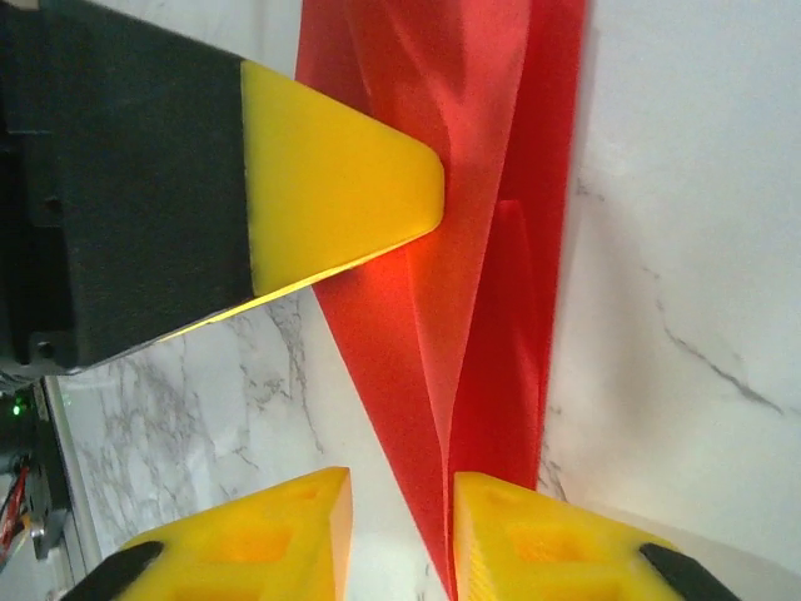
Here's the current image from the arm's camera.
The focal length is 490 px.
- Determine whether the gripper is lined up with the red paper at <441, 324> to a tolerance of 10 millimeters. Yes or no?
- no
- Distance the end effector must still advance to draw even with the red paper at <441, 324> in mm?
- 27 millimeters
